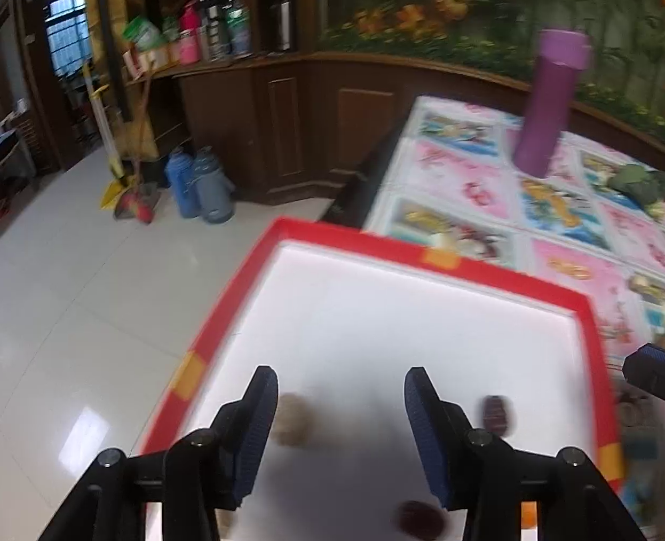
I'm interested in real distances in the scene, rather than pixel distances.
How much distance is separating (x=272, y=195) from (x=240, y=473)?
1604mm

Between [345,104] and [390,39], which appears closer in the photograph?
[390,39]

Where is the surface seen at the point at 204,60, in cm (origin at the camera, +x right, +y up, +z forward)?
(-62.3, 102.3, 126.9)

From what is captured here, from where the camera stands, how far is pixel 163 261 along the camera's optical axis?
4.595 ft

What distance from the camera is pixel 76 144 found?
8.079 feet

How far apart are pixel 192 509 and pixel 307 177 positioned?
165.0cm

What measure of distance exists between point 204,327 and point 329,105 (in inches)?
54.05

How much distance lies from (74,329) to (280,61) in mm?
1460

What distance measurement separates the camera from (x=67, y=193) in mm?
2053

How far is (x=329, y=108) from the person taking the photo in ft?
4.38

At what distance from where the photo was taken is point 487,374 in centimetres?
18.9

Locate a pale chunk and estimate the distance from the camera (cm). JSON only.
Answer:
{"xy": [293, 417], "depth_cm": 17.0}

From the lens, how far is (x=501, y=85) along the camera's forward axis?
987 mm

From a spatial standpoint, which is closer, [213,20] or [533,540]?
[533,540]

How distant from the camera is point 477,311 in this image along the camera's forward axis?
0.22m

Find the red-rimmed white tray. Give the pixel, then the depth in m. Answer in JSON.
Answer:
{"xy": [504, 285], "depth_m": 0.229}

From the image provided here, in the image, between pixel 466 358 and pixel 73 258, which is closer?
pixel 466 358

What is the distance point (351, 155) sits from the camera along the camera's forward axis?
1.48 m

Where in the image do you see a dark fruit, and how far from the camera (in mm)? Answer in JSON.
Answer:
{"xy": [496, 411], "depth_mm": 158}

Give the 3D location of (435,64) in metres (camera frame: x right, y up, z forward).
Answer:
(0.385, 0.795, 1.040)
